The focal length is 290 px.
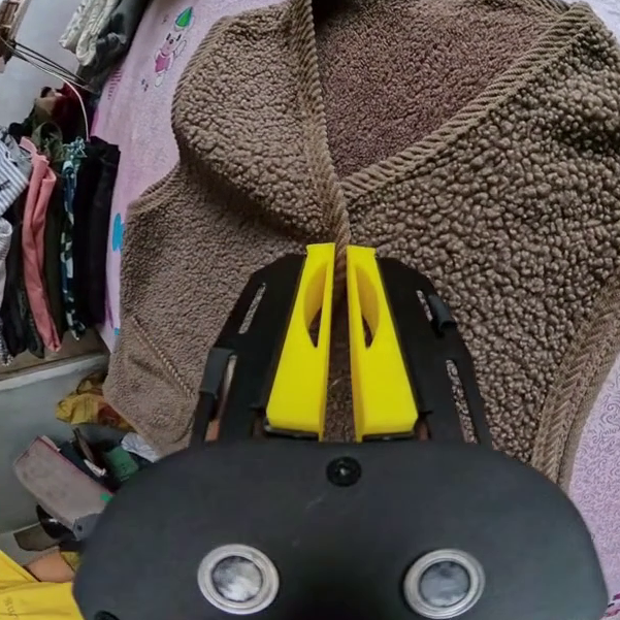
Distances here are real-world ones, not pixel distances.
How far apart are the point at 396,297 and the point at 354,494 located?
0.060 metres

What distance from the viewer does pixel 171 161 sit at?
0.300 meters

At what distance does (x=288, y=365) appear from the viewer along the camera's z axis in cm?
7.6

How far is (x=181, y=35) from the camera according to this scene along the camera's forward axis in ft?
0.874

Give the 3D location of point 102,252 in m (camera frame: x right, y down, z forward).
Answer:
(-0.389, -0.087, 0.460)

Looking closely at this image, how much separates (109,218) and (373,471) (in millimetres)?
576

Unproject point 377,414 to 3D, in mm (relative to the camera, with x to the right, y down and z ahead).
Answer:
(15, 25, 66)

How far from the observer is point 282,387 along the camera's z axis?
0.237ft

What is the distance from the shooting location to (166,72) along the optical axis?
0.292m

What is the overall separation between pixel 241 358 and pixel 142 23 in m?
0.721

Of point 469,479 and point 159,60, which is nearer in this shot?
point 469,479

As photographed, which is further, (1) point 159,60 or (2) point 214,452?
(1) point 159,60

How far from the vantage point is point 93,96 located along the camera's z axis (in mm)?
495

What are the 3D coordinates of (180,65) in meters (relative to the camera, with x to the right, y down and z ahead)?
(-0.185, -0.308, 0.271)

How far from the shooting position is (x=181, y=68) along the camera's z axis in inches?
10.66

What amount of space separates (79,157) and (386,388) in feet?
1.908

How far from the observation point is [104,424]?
1607 millimetres

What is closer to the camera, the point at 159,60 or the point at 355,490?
the point at 355,490

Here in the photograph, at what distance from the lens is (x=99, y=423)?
62.05 inches
